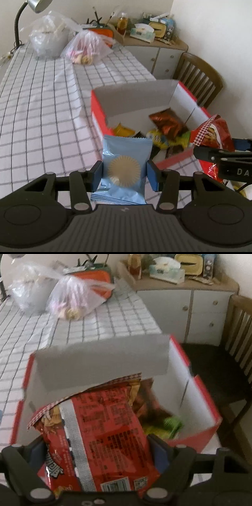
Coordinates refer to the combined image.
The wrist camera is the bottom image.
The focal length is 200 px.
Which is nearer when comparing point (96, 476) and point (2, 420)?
point (96, 476)

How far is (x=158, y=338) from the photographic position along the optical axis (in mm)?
377

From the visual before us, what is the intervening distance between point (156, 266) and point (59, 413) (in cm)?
96.6

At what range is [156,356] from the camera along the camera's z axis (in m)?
0.404

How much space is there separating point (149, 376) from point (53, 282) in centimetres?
53.7

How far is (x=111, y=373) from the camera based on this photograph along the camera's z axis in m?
0.416

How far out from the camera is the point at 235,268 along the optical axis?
2.792 ft

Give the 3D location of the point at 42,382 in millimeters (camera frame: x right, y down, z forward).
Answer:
(-172, 4, 386)

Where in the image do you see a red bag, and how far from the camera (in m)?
(101,443), 0.114 m

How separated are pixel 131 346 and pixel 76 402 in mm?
272

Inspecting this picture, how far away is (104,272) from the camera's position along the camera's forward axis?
0.644 meters

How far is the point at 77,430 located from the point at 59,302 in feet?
2.056

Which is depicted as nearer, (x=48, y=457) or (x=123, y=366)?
(x=48, y=457)

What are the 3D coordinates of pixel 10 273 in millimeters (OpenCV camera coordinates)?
(-462, -459, 633)

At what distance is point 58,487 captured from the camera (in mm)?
101

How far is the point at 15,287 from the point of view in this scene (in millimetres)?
642

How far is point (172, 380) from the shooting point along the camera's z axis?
403 mm

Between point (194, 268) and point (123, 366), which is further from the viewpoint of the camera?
point (194, 268)
